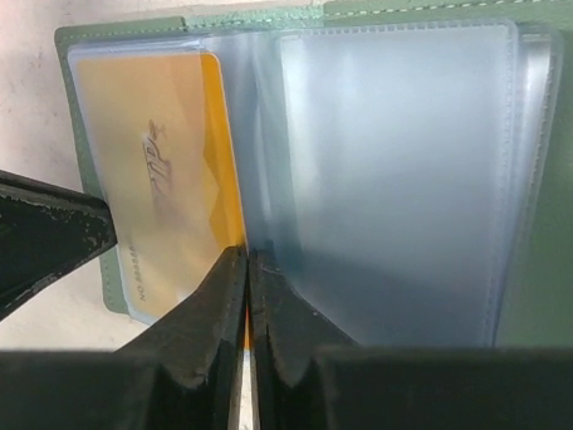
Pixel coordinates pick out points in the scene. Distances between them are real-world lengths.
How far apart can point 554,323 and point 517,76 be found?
0.176 feet

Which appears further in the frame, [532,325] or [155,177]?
[155,177]

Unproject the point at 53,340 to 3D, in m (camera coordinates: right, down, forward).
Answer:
(-0.110, 0.059, 0.252)

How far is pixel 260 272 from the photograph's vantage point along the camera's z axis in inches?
4.81

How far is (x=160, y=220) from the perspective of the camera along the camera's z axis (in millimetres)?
169

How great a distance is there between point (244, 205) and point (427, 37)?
0.210 feet

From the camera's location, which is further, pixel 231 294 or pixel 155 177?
pixel 155 177

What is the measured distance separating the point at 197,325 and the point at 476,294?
5.8 cm

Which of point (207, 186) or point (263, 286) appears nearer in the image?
point (263, 286)

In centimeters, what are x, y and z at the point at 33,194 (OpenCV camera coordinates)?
(-7.8, -0.6, 16.3)

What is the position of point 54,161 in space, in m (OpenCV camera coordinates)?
(-0.091, -0.021, 0.208)

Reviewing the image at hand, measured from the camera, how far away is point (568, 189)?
0.11m

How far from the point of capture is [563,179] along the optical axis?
0.349 feet

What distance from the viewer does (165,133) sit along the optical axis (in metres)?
0.15

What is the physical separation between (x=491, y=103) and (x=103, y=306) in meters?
0.17

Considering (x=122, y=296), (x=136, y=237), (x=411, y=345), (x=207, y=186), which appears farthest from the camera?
(x=122, y=296)

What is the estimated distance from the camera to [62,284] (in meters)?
0.23

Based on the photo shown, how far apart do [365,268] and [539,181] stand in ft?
0.14

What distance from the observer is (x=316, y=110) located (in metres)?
0.12

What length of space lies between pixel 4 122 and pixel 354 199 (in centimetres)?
16.9

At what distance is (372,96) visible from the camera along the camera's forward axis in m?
0.11

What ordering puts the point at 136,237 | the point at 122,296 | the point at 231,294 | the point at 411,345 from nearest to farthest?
the point at 231,294 → the point at 411,345 → the point at 136,237 → the point at 122,296

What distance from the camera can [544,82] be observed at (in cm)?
9.4
